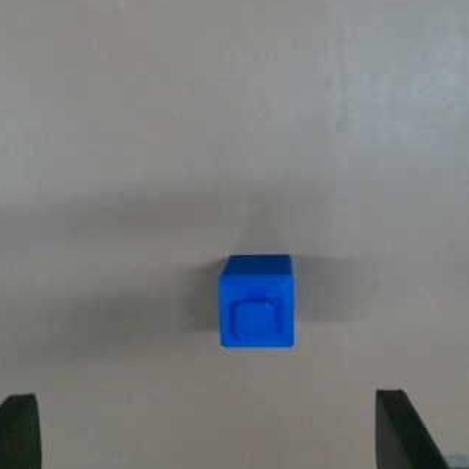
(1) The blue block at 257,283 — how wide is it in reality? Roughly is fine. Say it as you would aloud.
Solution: Five centimetres
